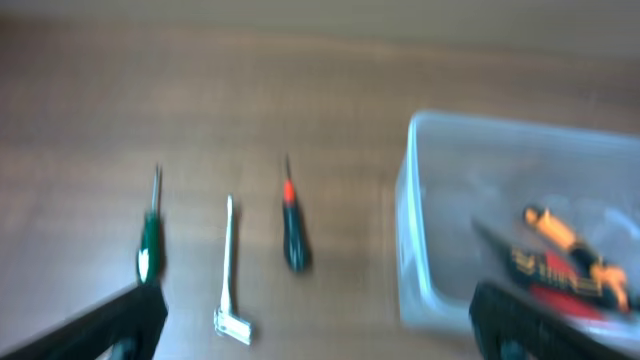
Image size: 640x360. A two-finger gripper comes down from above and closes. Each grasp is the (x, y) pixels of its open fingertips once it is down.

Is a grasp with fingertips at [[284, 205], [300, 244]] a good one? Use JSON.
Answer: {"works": false, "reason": "too_narrow"}

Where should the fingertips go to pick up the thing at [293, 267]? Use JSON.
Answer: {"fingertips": [[273, 228], [310, 222]]}

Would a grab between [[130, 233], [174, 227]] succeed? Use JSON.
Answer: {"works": true}

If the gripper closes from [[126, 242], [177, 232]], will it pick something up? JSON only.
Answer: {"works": true}

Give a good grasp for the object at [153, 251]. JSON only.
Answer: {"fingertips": [[132, 245], [172, 237]]}

